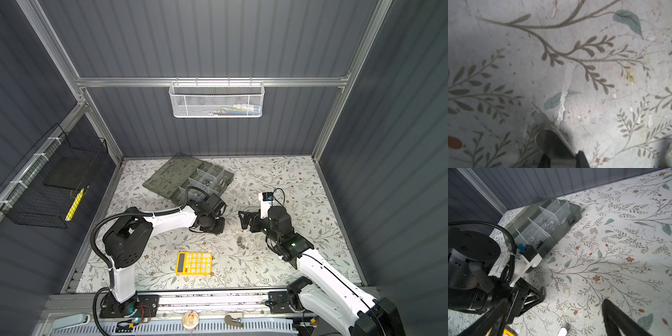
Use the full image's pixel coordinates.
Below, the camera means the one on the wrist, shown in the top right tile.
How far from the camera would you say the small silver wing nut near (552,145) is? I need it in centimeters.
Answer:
8.9 cm, roughly.
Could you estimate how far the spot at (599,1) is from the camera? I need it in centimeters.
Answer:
Estimated at 8.6 cm.
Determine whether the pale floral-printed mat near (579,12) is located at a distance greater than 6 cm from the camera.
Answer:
yes
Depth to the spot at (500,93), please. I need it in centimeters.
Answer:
8.3 cm or so.
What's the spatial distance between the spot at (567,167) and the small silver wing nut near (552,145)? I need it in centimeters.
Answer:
The distance is about 1.4 cm.
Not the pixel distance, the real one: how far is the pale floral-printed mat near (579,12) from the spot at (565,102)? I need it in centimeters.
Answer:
About 5.2 cm, straight-line.
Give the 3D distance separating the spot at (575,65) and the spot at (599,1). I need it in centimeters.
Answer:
Around 3.8 cm, point to point.
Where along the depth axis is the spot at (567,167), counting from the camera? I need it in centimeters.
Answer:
Roughly 8.4 cm from the viewpoint.
